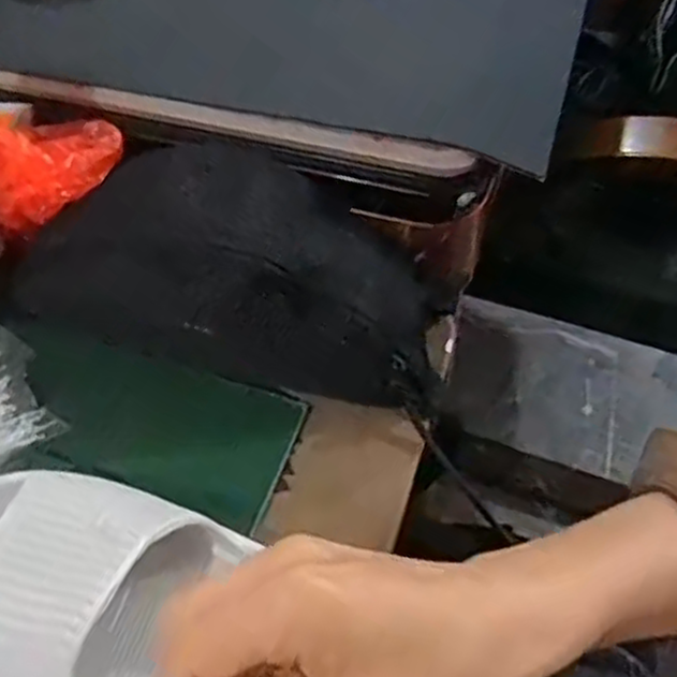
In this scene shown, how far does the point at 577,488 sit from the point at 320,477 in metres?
0.842

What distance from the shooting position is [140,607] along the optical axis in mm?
397

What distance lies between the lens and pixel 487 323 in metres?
1.403

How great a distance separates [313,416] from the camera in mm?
490

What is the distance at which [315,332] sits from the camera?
18.34 inches

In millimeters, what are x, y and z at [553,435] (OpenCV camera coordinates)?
(327, 142, 1304)

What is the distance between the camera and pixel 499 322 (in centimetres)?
140.5

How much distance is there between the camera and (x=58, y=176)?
481 mm

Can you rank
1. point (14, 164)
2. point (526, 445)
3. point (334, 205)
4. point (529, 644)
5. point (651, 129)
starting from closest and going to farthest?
point (529, 644) → point (14, 164) → point (334, 205) → point (651, 129) → point (526, 445)

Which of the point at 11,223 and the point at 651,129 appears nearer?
the point at 11,223

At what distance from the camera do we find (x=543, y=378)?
4.483 ft

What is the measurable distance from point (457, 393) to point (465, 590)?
103.3 cm

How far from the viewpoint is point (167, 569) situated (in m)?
0.404

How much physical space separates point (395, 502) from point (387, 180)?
195mm

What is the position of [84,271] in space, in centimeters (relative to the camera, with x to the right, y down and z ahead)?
(-15.8, -4.1, 47.9)

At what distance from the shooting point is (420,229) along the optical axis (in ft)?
1.727

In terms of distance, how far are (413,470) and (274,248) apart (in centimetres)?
14.9

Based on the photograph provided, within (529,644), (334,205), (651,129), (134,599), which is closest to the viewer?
(529,644)

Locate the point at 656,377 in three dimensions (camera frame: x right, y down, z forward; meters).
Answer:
(0.509, 0.054, 1.367)

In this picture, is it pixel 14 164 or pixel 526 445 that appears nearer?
pixel 14 164

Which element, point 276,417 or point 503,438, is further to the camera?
point 503,438

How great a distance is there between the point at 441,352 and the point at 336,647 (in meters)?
0.287

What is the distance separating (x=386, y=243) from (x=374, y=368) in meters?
0.102
